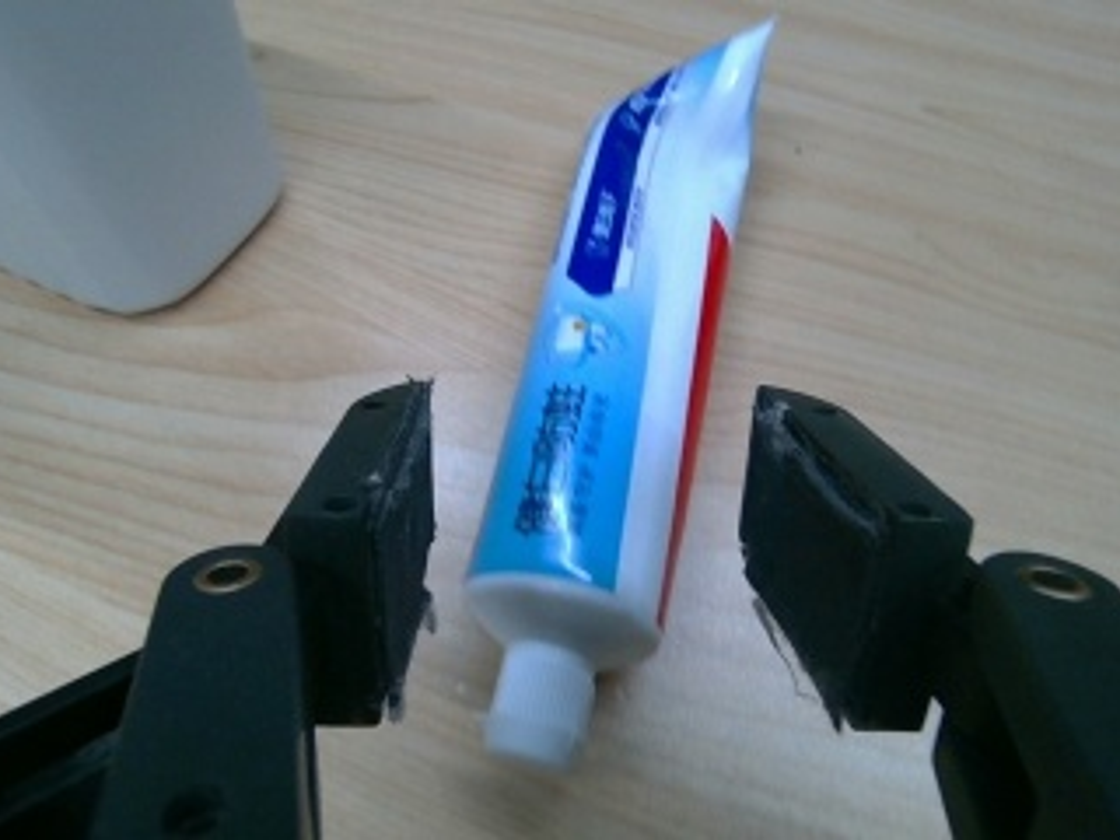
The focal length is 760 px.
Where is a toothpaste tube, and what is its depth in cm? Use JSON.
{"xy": [582, 519], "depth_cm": 13.2}
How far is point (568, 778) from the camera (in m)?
0.14
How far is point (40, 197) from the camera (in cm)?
16.3
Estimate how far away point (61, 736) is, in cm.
6.4
